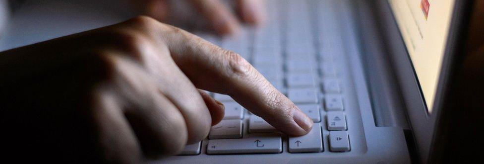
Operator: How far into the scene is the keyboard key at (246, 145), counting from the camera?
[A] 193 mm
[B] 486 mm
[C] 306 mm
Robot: C
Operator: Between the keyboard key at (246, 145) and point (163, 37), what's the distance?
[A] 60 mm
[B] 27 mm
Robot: A
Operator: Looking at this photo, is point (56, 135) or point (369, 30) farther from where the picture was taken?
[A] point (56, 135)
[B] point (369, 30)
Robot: B
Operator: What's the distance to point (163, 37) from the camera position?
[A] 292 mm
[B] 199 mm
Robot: A
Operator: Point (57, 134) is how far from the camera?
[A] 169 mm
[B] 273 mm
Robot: B
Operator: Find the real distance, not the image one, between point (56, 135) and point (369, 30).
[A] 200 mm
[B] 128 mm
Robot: A
